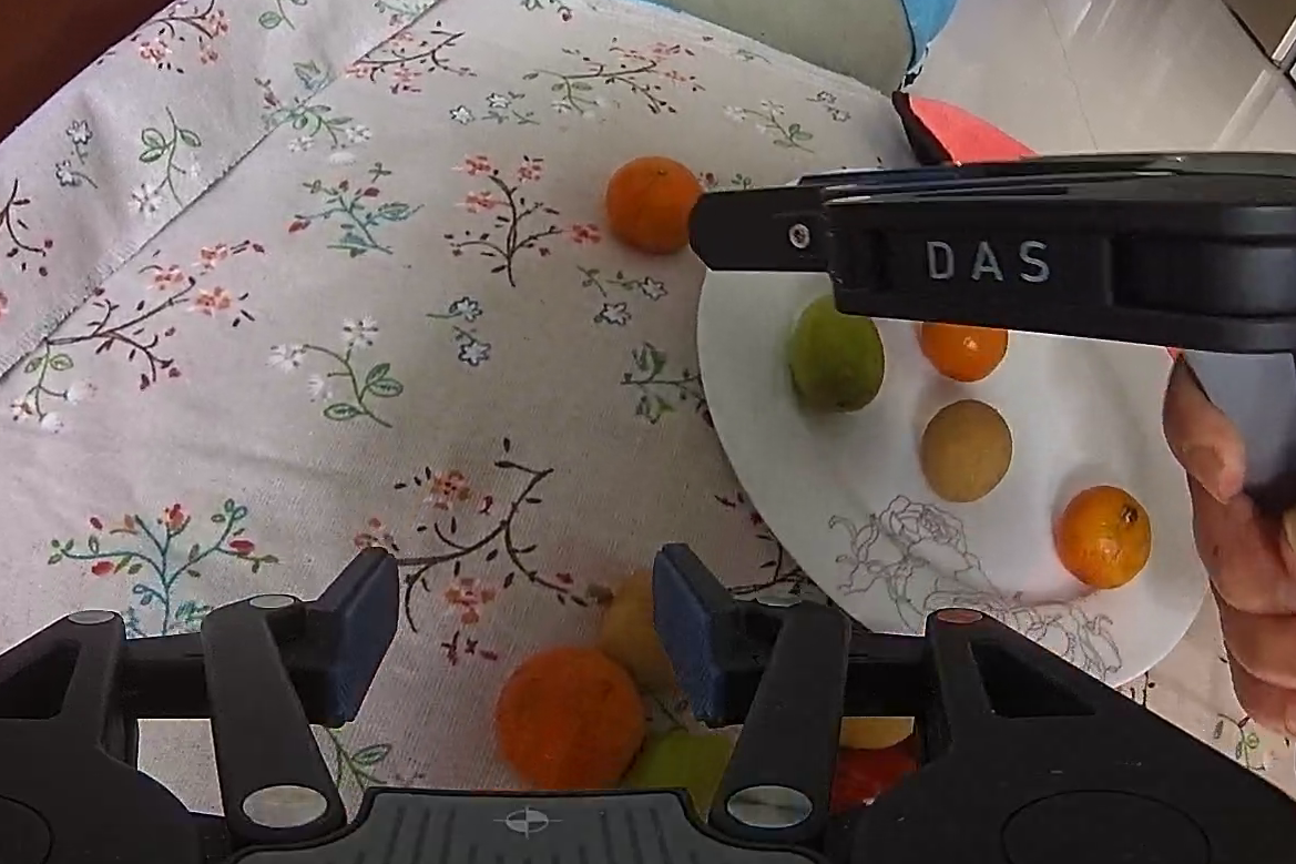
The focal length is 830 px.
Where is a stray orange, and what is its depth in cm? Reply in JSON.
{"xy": [649, 197], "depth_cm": 25.9}
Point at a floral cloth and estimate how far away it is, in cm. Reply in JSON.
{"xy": [292, 293], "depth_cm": 23.8}
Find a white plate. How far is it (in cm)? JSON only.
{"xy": [839, 488], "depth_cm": 21.4}
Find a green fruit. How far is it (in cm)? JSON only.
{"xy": [834, 353], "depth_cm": 22.3}
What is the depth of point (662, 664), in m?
0.17
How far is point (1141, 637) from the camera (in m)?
0.19
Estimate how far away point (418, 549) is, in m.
0.20
